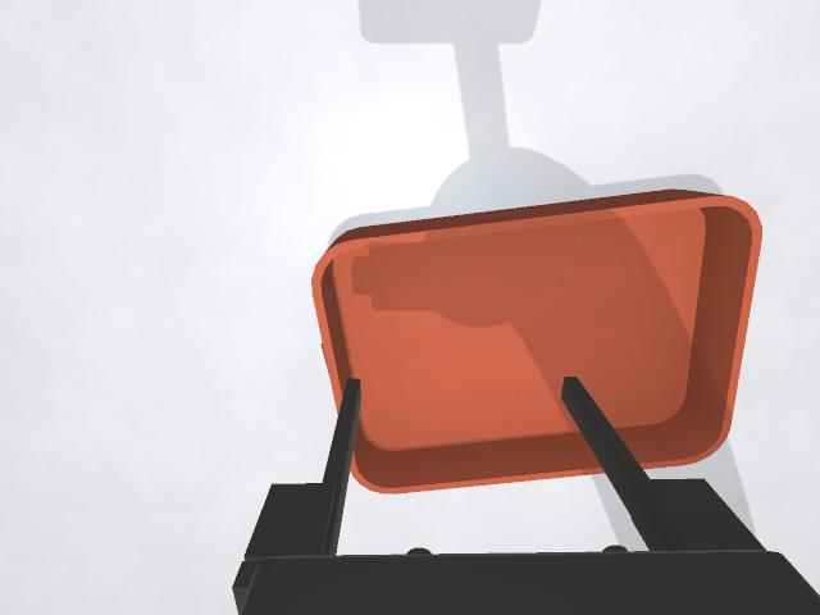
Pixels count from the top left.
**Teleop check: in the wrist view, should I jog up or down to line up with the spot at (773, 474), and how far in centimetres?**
Down by 10.6 centimeters.

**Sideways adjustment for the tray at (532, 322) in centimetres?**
Right by 4.5 centimeters.

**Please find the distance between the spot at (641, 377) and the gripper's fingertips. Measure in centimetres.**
13.2 centimeters.

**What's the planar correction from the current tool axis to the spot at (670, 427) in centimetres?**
Right by 12.4 centimeters and down by 6.6 centimeters.

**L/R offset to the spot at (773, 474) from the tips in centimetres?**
Right by 19.9 centimeters.

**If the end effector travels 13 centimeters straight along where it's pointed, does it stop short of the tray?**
No.

